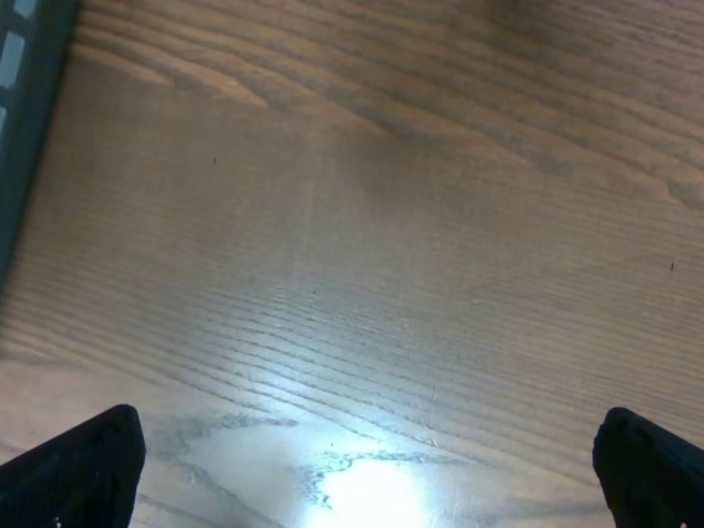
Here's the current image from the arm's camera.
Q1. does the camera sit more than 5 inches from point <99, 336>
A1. Yes.

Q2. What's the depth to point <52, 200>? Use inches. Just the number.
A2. 11.7

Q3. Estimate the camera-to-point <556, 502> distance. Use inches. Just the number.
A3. 11.6

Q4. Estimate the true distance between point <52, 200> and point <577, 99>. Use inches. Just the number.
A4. 12.8

